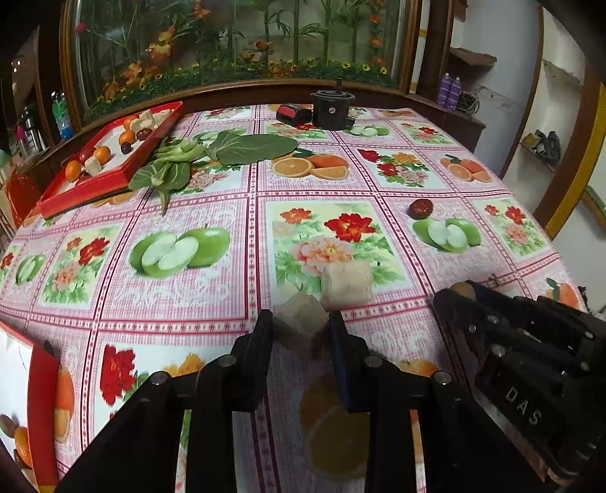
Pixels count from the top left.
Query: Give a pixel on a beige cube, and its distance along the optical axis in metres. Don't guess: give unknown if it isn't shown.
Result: (x=299, y=317), 0.106 m
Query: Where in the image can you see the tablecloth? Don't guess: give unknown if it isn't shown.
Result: (x=189, y=296)
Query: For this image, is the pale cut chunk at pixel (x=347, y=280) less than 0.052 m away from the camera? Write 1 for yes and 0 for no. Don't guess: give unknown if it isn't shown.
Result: 0
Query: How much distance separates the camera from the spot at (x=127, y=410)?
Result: It's 0.047 m away.
